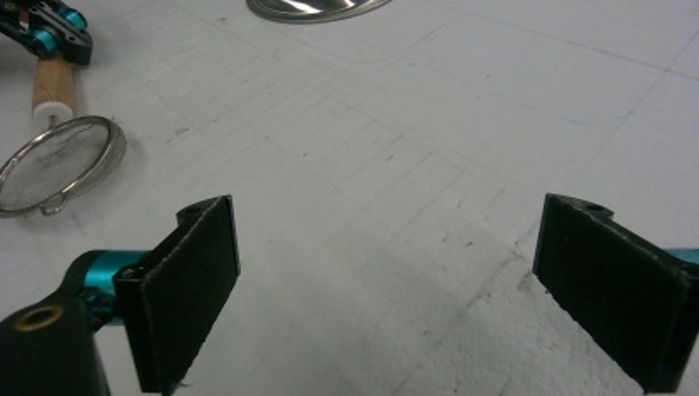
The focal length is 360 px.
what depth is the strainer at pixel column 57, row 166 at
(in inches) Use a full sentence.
The camera is separated from the strainer at pixel column 57, row 166 by 8.2 inches.
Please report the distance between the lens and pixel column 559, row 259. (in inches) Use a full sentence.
Pixel column 559, row 259 sits 3.5 inches from the camera.
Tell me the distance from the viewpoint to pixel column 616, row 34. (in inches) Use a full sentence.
Seen from the camera, pixel column 616, row 34 lies at a depth of 9.2 inches.
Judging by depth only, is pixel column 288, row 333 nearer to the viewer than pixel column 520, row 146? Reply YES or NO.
YES
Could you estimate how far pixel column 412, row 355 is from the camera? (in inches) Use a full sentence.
Pixel column 412, row 355 appears at a camera distance of 4.9 inches.
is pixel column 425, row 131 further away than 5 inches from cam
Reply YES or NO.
YES
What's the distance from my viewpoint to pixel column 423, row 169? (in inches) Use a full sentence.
The range from the camera to pixel column 423, row 169 is 7.0 inches.
